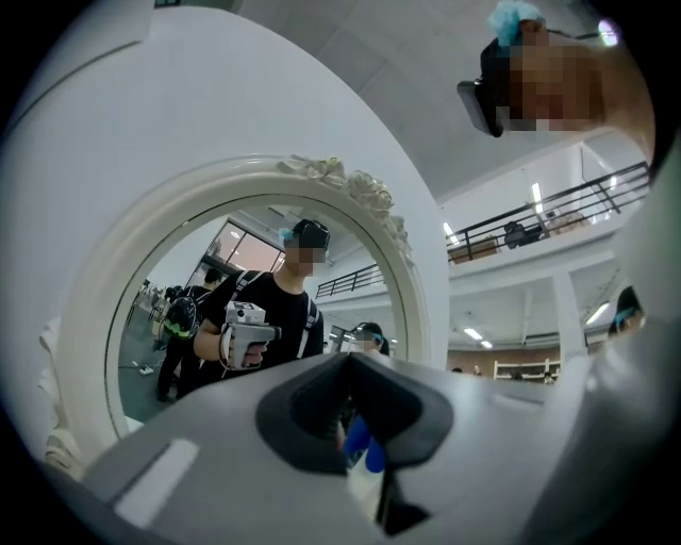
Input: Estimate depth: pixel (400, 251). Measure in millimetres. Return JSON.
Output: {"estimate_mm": 302}
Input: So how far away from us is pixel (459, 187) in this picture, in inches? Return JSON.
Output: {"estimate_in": 114}
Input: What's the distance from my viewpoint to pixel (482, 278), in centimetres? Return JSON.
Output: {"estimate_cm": 192}
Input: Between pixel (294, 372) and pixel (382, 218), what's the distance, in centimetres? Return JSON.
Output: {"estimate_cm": 27}
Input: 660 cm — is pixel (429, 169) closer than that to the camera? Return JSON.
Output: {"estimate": true}
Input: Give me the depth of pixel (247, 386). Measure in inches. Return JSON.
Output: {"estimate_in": 2}
